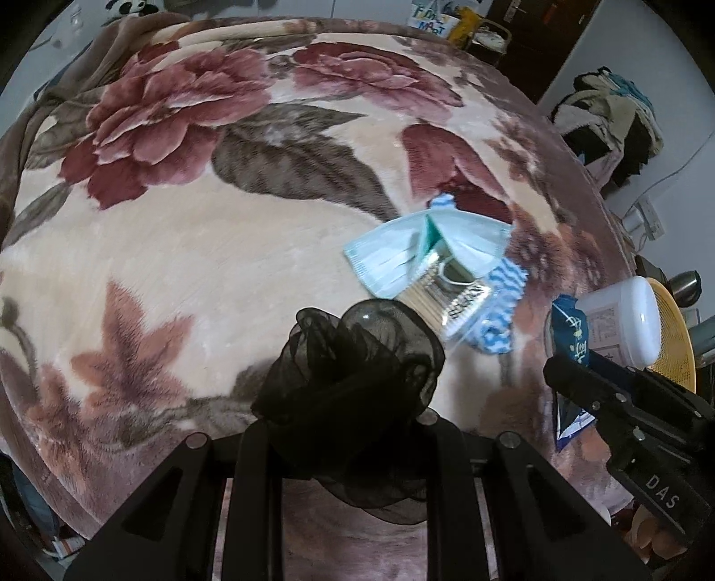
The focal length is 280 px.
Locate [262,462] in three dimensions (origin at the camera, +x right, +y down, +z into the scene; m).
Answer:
(-0.025, 0.044, 0.062)

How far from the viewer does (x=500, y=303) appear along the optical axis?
25.7cm

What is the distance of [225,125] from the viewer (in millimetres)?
345

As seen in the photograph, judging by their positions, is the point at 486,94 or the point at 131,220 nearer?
the point at 131,220

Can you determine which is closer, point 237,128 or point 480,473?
point 480,473

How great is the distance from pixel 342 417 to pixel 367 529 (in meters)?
0.19

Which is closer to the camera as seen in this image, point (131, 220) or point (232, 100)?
point (131, 220)

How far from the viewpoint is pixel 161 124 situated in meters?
0.34

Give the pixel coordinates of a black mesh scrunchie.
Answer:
[358,371]

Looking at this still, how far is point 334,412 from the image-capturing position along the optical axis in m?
0.07

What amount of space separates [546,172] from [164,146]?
0.72 meters

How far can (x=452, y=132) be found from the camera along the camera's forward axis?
0.41 metres

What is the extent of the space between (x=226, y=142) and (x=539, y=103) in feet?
8.86

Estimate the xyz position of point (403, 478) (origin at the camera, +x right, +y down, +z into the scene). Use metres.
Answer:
(0.015, 0.058, 0.073)

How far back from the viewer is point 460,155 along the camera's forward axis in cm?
37.8

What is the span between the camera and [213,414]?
200 mm

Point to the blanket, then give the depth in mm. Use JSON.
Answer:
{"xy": [179, 250], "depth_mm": 240}

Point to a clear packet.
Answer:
[447, 304]

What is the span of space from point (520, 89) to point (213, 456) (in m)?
2.64

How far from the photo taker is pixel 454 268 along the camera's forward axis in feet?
0.78
